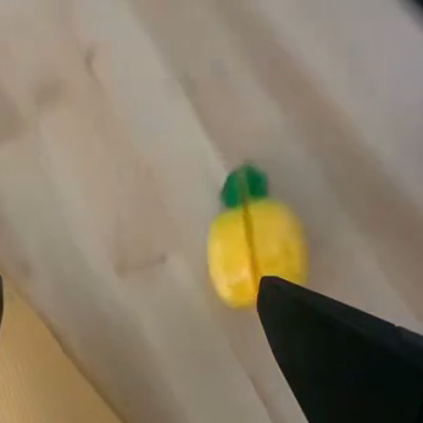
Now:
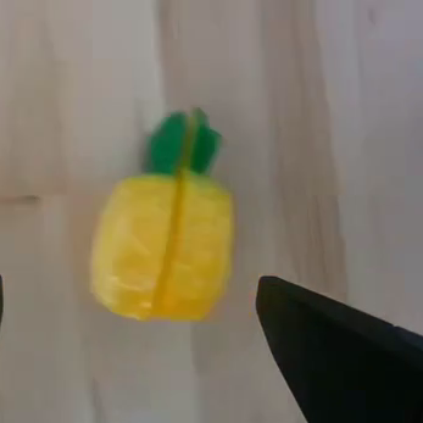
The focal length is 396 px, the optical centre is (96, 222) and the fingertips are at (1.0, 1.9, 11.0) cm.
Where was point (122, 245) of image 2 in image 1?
[223, 255]
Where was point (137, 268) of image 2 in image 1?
[235, 267]
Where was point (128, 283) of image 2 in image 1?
[233, 277]
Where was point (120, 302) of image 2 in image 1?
[234, 292]
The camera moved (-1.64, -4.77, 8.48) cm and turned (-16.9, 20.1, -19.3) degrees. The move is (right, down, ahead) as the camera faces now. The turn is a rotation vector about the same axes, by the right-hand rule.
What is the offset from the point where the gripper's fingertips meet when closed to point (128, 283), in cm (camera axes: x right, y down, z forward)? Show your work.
Match in image 1: (233, 277)
Lens distortion: small
With the camera's turn undone = (233, 277) rotated by (16.9, -20.1, 19.3) degrees = (85, 178)
Shift in y = 178 - 283 = -105 px
Pixels from centre = 178 - 222 = -44 px
Depth = (focal length * move down - pixels from centre * move ahead) / shift = (396 * (-4.77) - (-44) * 8.48) / (-105) = (-1888.92 - (-373.12)) / (-105) = -1515.8 / (-105) = 14.4 cm
Right of the camera = (x - centre x) * depth / focal length = (128 - 96) * 14.4 / 396 = 1.2 cm
Down from the camera = (y - centre y) * depth / focal length = (283 - 222) * 14.4 / 396 = 2.2 cm
Offset = (right, down, depth) - fingertips = (1.2, 2.2, 14.4) - (1.0, 1.9, 11.0) = (0.2, 0.3, 3.4) cm
Between the fingers? no
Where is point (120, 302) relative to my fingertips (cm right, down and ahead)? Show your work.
Match in image 1: (234, 292)
Lens distortion: small
With the camera's turn undone = (234, 292) rotated by (16.9, -20.1, 19.3) degrees = (81, 191)
Shift in y = 191 - 302 = -111 px
Pixels from centre = 191 - 222 = -31 px
Depth = (focal length * move down - pixels from centre * move ahead) / shift = (396 * (-4.77) - (-31) * 8.48) / (-111) = (-1888.92 - (-262.88)) / (-111) = -1626.04 / (-111) = 14.6 cm
Right of the camera = (x - centre x) * depth / focal length = (120 - 96) * 14.6 / 396 = 0.9 cm
Down from the camera = (y - centre y) * depth / focal length = (302 - 222) * 14.6 / 396 = 2.9 cm
Offset = (right, down, depth) - fingertips = (0.9, 2.9, 14.6) - (1.0, 1.9, 11.0) = (-0.1, 1.0, 3.6) cm
Between the fingers? no
